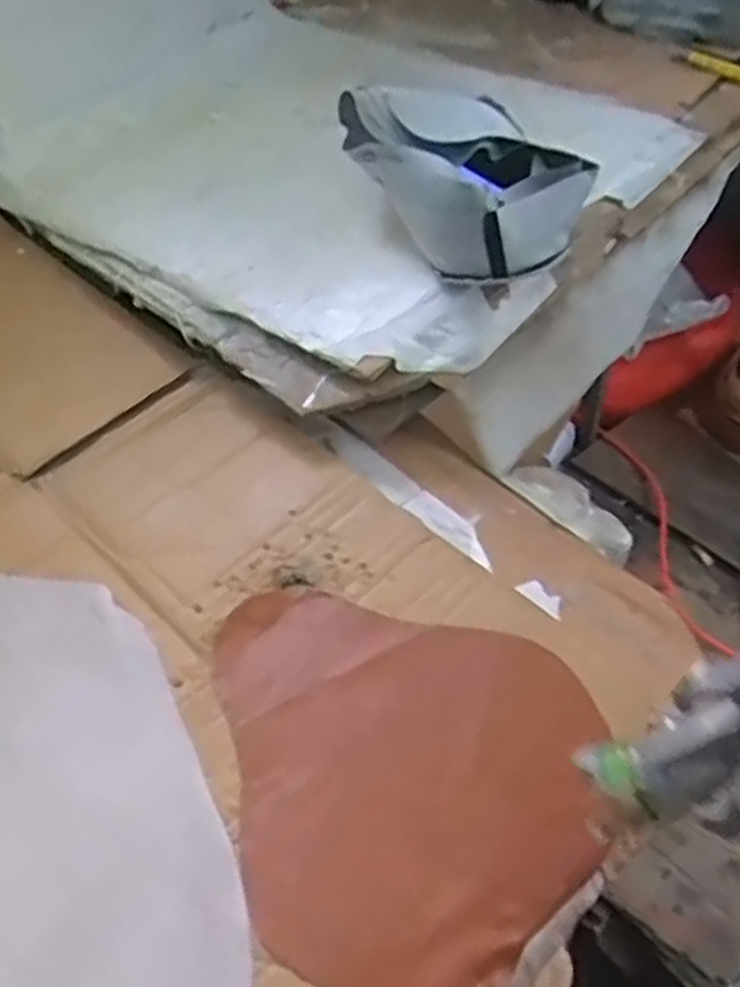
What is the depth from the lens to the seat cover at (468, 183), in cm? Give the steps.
Edges: (338, 106), (568, 247)
True size parallel to the image plane ≈ 29.8 cm
Size in pixels = √((568 - 338)² + (247 - 106)²) = 270 px
Focal length ≈ 890 px
Depth = focal length · true size / size in pixels = 890 · 29.8 / 270 = 98.2 cm
